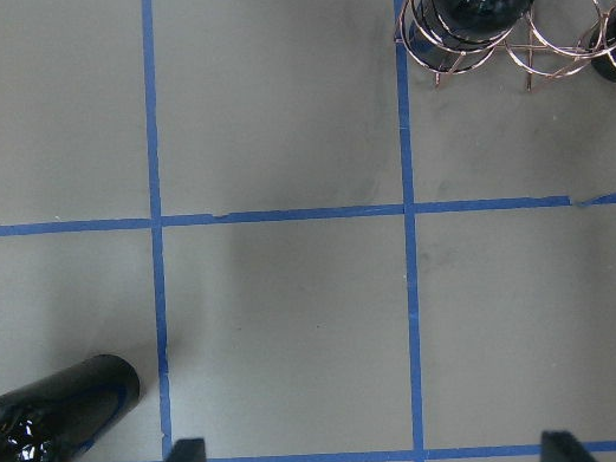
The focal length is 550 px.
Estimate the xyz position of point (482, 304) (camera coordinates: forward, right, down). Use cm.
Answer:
(52.6, 17.0, 7.1)

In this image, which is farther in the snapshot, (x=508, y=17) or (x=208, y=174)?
(x=208, y=174)

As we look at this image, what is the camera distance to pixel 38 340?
550mm

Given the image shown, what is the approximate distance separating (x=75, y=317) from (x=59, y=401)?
5.80 inches

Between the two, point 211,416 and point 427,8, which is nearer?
point 427,8

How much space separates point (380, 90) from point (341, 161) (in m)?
0.078

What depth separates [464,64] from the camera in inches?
19.74

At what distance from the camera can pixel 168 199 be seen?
0.542m

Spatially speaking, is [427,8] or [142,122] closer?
[427,8]

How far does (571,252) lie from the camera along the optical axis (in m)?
0.522

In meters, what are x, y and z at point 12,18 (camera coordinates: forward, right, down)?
(0.550, -0.288, -0.208)

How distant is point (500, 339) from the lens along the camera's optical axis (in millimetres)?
525

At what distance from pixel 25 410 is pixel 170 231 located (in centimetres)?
20.9

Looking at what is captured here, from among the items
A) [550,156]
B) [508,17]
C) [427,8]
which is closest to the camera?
[508,17]

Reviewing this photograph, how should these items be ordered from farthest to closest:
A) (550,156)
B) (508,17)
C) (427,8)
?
1. (550,156)
2. (427,8)
3. (508,17)

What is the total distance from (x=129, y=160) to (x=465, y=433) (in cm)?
42.2

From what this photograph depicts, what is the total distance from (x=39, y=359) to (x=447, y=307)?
15.92 inches

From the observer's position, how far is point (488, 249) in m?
0.526

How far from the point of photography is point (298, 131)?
0.536 meters

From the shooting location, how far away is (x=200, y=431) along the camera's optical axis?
0.541 metres

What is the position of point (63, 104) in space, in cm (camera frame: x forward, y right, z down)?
(54.7, -23.8, -12.3)

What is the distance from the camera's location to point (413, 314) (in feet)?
1.738

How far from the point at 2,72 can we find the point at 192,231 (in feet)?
0.791
